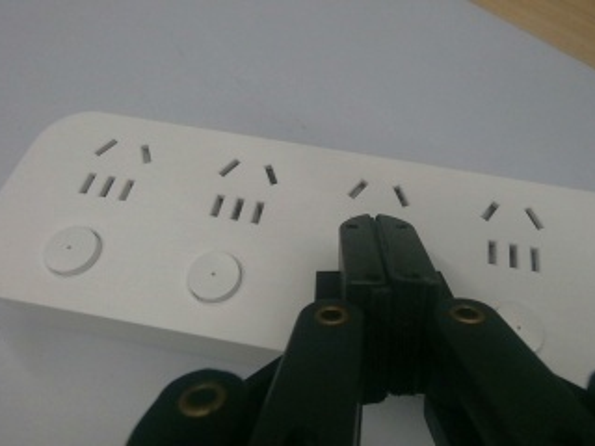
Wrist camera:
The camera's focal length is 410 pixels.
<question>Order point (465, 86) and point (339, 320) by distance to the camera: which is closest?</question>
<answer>point (339, 320)</answer>
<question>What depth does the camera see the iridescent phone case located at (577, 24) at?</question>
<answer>iridescent phone case not found</answer>
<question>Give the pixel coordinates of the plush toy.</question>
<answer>no plush toy in view</answer>
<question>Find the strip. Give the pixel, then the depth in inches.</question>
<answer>(307, 242), 4.7 inches</answer>
